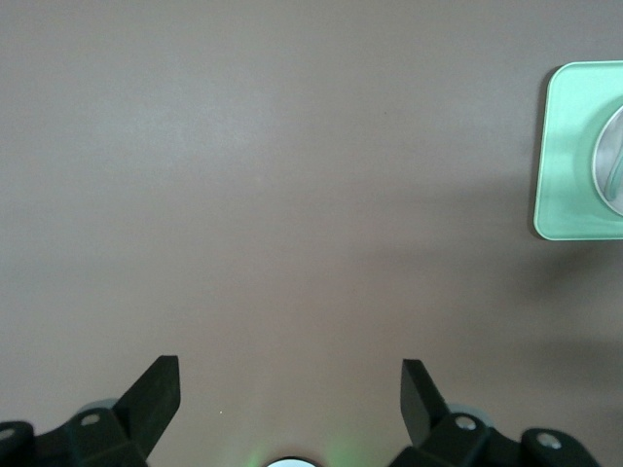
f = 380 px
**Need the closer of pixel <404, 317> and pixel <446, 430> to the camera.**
pixel <446, 430>

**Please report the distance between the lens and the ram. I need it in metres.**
can't see any ram

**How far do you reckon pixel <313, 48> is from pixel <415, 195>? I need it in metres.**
0.271

